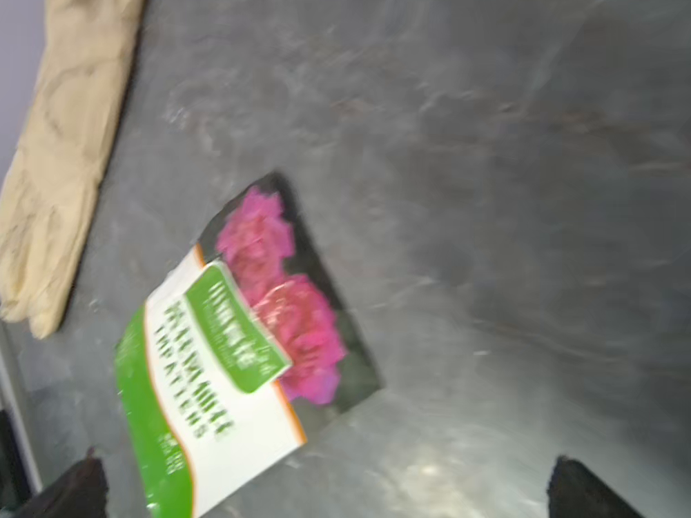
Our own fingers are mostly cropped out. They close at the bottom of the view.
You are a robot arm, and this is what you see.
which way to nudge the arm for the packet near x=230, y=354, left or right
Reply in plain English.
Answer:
It's left for the packet near x=230, y=354.
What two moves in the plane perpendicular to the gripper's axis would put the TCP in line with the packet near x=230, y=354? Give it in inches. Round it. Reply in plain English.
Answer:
The sideways and vertical offset from the gripper's axis to the packet near x=230, y=354 is 2 inches left and 2 inches down.
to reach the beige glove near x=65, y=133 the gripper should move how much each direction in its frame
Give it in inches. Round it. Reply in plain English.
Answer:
That's 7 inches left, 0 inches up and 10 inches forward.
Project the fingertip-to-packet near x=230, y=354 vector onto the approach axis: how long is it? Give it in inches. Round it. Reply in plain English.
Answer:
Roughly 4 inches.
